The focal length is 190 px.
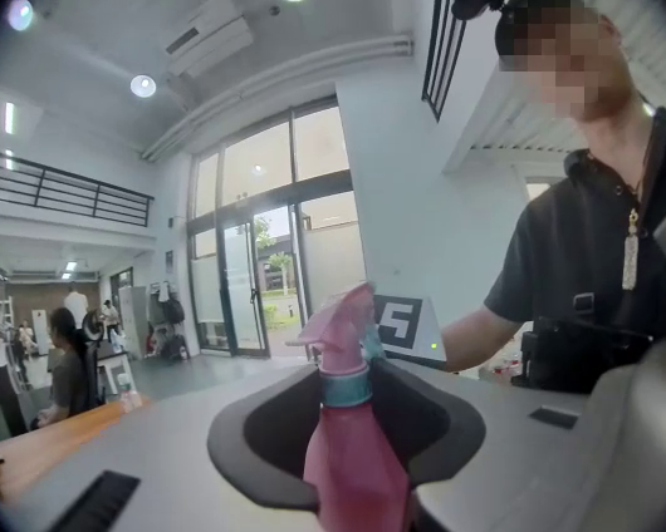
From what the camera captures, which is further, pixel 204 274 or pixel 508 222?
pixel 204 274

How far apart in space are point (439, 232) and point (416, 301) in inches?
86.15

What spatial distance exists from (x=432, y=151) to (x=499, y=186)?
0.943m

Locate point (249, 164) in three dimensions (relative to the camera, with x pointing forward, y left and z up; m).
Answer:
(2.919, 1.439, 1.737)

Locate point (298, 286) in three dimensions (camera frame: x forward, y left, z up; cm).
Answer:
(266.7, 49.3, -29.4)

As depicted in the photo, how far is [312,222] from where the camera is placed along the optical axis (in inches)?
104.66

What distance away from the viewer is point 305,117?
2708mm

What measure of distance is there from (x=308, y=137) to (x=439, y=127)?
191.0cm

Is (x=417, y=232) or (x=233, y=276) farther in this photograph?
(x=233, y=276)

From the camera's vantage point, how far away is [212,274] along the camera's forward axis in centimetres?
302.3

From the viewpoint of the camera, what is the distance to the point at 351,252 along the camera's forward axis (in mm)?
2508

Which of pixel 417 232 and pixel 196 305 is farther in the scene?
pixel 196 305

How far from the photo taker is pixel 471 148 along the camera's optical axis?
72.61 inches

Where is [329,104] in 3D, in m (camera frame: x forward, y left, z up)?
(2.582, 0.077, 2.652)

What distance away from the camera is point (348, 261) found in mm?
2512

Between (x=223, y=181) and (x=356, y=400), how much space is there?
392.2 cm

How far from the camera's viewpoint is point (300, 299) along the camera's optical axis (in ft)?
8.688

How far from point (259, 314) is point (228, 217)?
5.576 feet

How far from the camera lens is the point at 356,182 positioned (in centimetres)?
223.6

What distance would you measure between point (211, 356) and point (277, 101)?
4.442 metres

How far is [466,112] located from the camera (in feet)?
3.658
